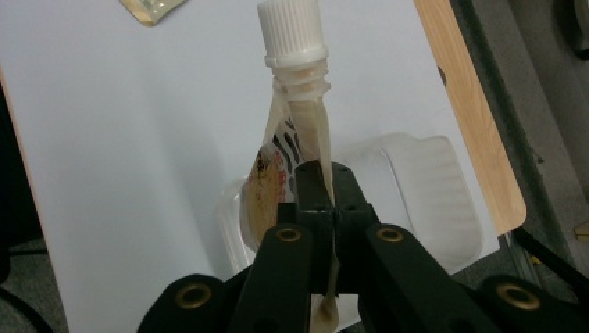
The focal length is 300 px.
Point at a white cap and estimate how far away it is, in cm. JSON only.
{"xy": [289, 17], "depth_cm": 8.3}
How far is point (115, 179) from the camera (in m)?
0.295
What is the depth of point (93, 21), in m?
0.313
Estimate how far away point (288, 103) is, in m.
0.097
